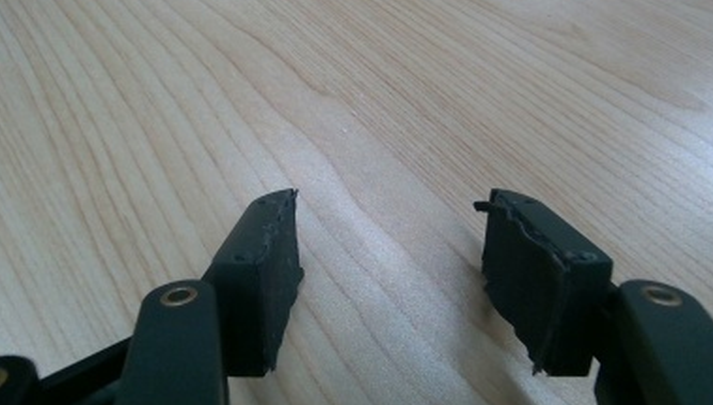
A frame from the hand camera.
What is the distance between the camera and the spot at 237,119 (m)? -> Roughly 0.135 meters.
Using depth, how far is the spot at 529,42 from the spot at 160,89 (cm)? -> Roughly 13.6 centimeters.
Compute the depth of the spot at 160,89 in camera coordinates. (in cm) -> Roughly 14.2 centimeters.
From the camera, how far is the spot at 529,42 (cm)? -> Roughly 15.3 centimeters.
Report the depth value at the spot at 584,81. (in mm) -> Roughly 143 millimeters.
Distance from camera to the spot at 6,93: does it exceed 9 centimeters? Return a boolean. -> True
